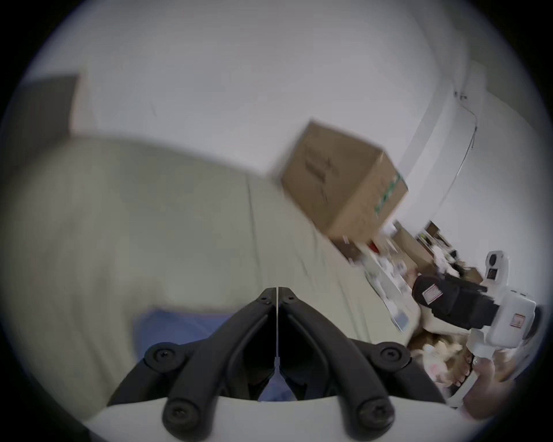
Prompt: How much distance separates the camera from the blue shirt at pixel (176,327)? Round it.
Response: 19 cm.

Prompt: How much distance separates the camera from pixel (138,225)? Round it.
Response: 30 cm.

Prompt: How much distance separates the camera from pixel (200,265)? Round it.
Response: 32 cm.

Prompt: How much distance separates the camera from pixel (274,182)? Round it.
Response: 115 cm.

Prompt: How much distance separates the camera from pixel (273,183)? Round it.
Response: 116 cm.

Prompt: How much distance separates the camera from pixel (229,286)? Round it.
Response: 32 cm.

